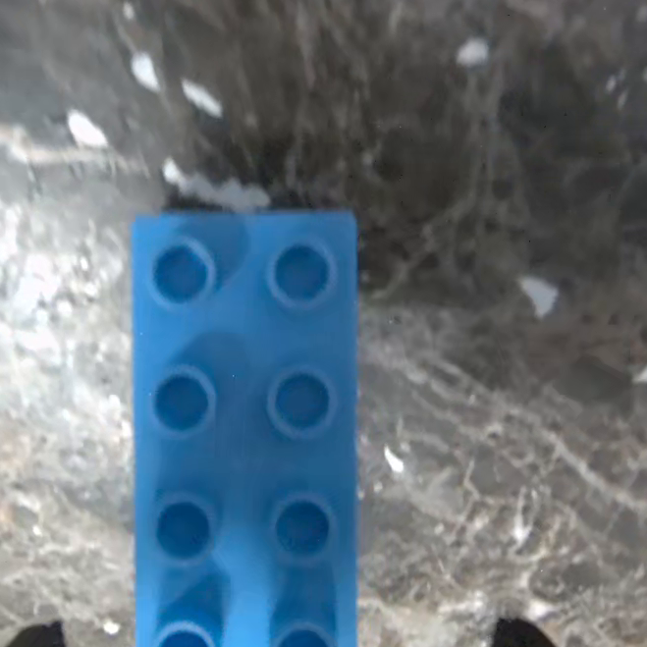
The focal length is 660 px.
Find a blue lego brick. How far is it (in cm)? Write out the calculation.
Position in the image: (241, 283)
Opposite edges: (135, 454), (354, 452)
Size in the image = sqrt((354 - 135)^2 + (454 - 452)^2) = 219 px
Actual size ≈ 2.9 cm
Distance = focal length * actual size / size in the image = 660 * 2.9 / 219 = 8.7 cm
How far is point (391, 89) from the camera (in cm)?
10.3
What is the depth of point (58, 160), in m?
0.107
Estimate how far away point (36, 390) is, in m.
0.124
